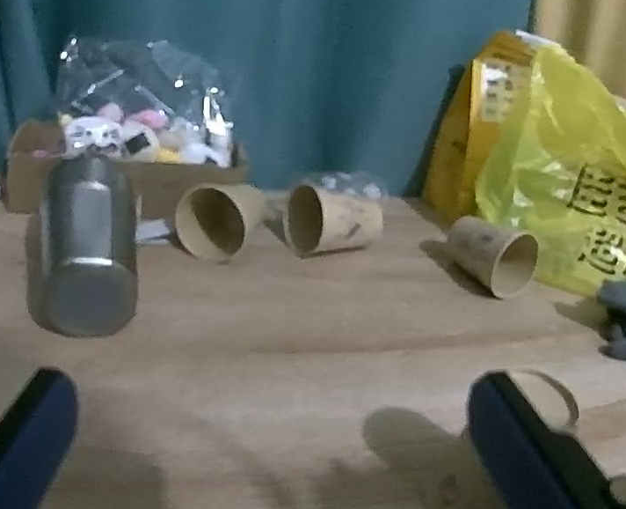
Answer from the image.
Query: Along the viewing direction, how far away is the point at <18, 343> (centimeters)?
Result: 33.4 cm
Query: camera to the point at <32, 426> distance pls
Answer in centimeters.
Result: 8.8 cm
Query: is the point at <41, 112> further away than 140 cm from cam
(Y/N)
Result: N
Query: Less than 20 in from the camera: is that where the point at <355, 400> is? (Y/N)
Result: Y
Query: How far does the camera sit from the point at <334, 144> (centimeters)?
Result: 70.3 cm
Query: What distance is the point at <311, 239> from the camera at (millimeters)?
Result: 538 mm
